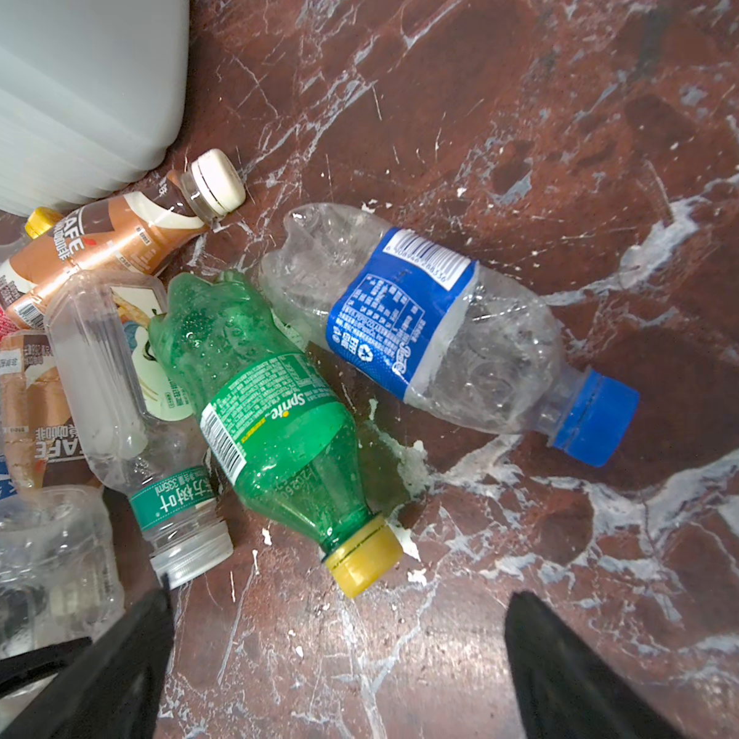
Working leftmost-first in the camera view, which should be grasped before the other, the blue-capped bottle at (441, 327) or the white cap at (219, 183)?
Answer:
the white cap
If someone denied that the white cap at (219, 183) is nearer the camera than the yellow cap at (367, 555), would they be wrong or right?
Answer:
right
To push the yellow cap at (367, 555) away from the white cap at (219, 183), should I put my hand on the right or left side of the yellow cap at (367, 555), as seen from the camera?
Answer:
left
